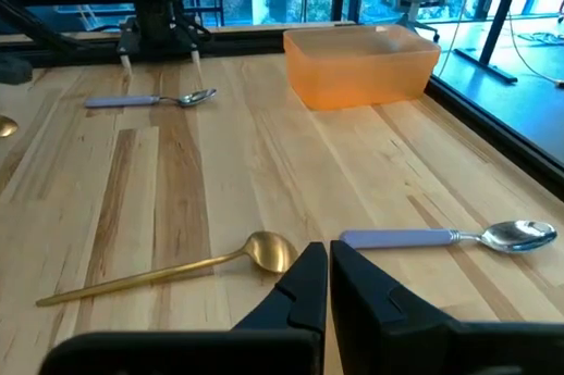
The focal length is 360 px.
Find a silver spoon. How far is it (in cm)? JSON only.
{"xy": [512, 237], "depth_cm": 27.4}
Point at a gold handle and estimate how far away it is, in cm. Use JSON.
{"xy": [125, 283], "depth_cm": 24.3}
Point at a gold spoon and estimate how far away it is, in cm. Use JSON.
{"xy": [268, 248], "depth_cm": 26.0}
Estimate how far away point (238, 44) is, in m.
0.606
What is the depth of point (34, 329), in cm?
21.8
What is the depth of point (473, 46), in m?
3.276
